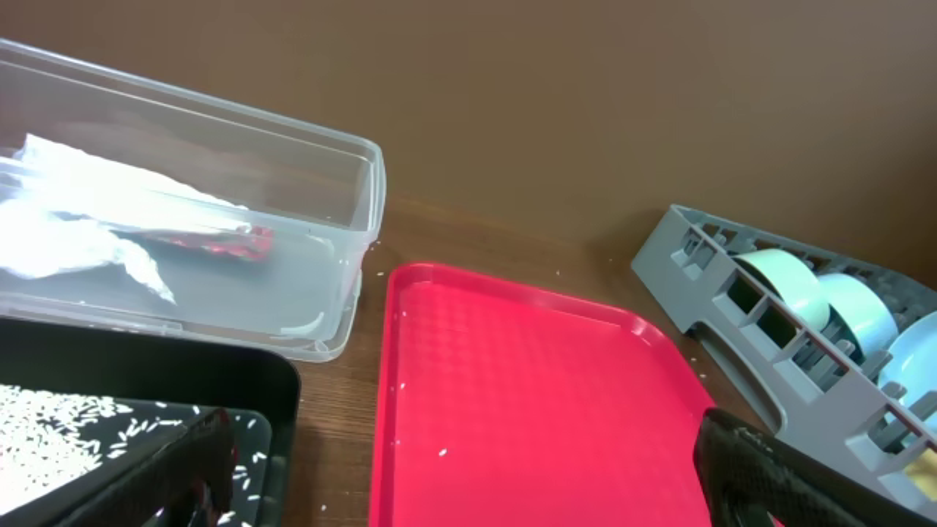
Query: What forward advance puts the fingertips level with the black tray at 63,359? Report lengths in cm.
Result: Approx. 12.6 cm
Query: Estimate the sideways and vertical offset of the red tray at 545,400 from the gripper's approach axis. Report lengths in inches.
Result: Right by 2.4 in, down by 7.4 in
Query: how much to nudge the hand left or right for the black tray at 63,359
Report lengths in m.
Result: Left by 0.210 m
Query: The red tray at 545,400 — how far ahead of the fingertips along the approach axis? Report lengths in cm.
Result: Approx. 21.8 cm
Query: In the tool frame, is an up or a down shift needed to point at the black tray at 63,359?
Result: Down
